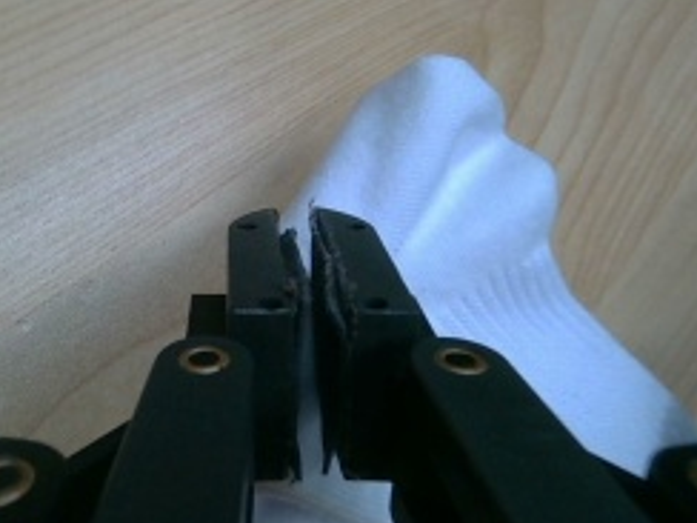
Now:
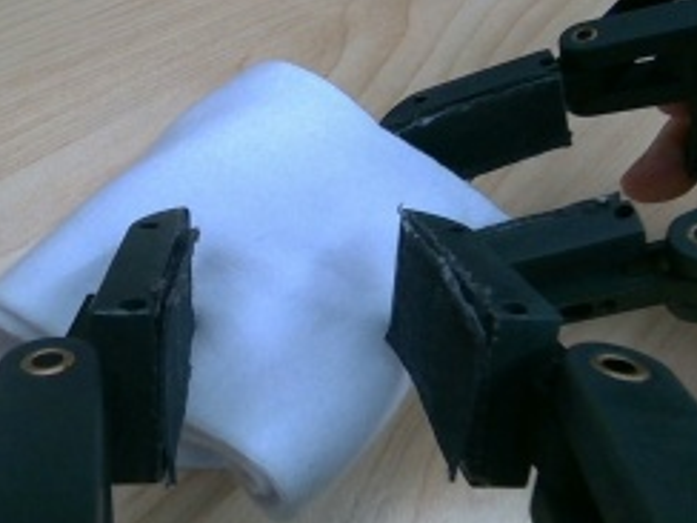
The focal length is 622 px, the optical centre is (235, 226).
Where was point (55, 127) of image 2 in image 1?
[215, 157]
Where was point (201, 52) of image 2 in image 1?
[350, 65]
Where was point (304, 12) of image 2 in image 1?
[445, 18]
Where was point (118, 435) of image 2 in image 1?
on the gripper
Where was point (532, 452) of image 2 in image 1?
on the gripper
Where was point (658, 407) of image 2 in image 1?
on the gripper
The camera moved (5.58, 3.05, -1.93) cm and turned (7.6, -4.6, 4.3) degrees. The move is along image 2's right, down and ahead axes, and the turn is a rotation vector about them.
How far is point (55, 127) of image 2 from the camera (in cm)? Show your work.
In image 1: (215, 157)
Lens distortion: small
Without the rotation = (215, 157) rotated by (-7.6, 4.6, -4.3) degrees = (263, 240)
Parallax in x = 263 - 55 = 208 px
Pixels from centre = 263 - 235 = 28 px
Depth = (focal length × move right - pixels from centre × move ahead) / parallax = (622 × 5.58 - 28 × (-1.93)) / 208 = (3470.76 - (-54.04)) / 208 = 3524.8 / 208 = 16.9 cm
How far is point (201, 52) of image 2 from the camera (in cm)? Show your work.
In image 1: (350, 65)
Lens distortion: small
Without the rotation = (350, 65) rotated by (-7.6, 4.6, -4.3) degrees = (390, 139)
Parallax in x = 390 - 201 = 189 px
Pixels from centre = 390 - 235 = 155 px
Depth = (focal length × move right - pixels from centre × move ahead) / parallax = (622 × 5.58 - 155 × (-1.93)) / 189 = (3470.76 - (-299.15)) / 189 = 3769.91 / 189 = 19.9 cm
